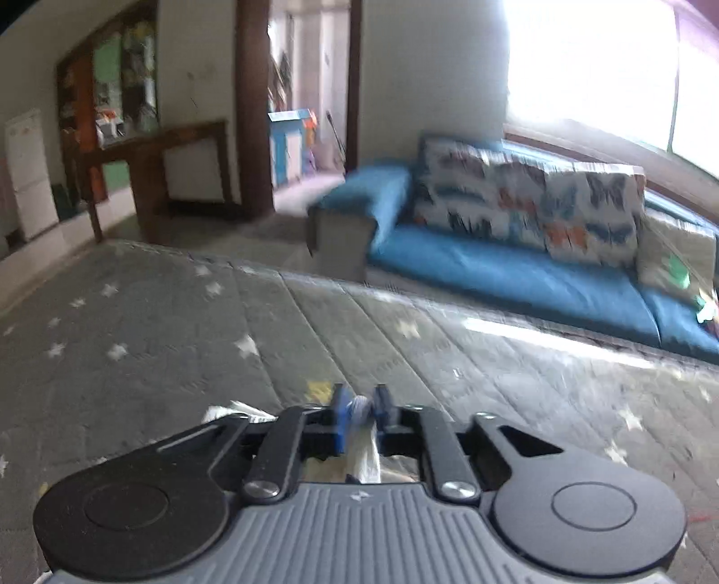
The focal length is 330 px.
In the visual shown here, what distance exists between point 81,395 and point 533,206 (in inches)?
62.20

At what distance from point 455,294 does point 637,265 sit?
1.044 m

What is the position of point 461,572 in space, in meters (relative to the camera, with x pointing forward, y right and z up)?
(0.036, 0.015, -0.037)

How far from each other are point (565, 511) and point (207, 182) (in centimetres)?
262.0

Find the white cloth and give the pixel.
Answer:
(365,442)

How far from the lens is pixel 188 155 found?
2.071 metres

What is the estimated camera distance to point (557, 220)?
1270 mm

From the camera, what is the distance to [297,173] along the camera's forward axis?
125.72 inches

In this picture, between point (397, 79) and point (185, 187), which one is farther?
point (185, 187)

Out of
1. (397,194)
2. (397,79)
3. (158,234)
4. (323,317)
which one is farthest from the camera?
(158,234)

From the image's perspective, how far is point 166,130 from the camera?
1542mm

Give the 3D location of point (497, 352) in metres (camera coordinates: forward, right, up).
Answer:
(0.282, 0.125, -0.036)

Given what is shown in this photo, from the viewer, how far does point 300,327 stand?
302 millimetres

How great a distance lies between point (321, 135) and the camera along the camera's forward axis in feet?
11.921

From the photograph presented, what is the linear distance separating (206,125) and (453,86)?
151.4cm

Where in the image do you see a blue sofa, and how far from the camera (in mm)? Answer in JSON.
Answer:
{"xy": [517, 274], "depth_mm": 1053}

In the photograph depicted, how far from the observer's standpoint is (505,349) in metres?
0.285

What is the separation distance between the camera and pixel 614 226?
1175mm

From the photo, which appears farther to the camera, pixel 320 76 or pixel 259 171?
pixel 320 76
